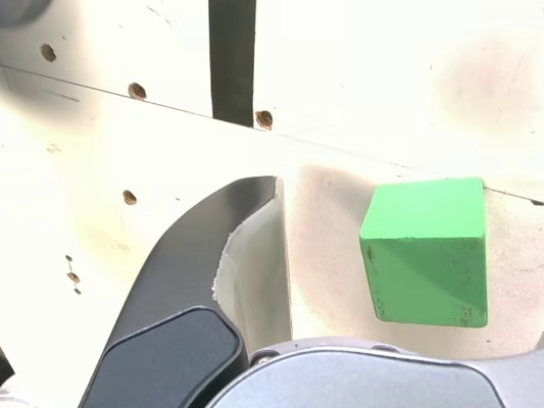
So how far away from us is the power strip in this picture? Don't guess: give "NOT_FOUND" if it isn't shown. NOT_FOUND
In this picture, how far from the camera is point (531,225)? 152 mm.
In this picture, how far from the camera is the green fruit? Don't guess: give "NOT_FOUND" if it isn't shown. NOT_FOUND
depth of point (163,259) 86 mm.
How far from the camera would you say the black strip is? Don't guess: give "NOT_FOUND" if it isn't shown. 160 mm.
